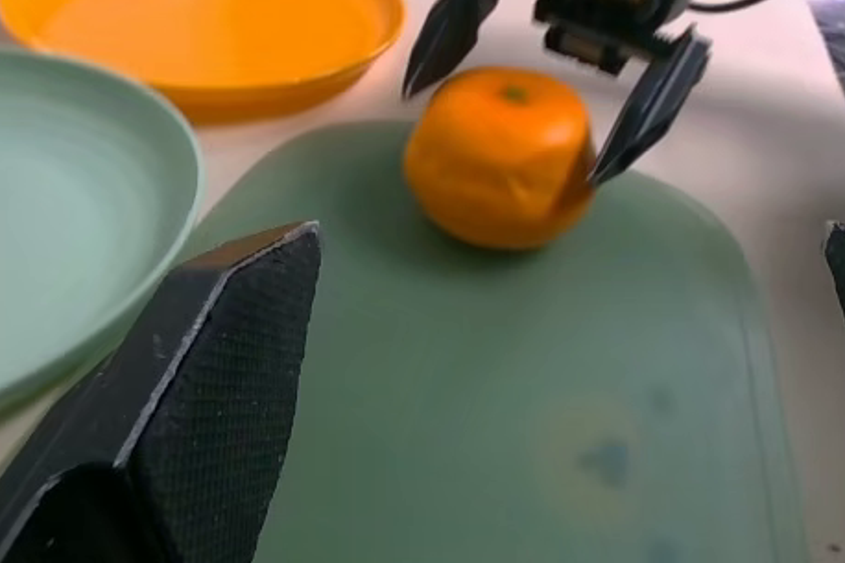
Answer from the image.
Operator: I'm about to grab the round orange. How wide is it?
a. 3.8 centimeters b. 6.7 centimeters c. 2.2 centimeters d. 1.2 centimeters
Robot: b
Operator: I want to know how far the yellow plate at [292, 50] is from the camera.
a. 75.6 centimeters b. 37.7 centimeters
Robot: b
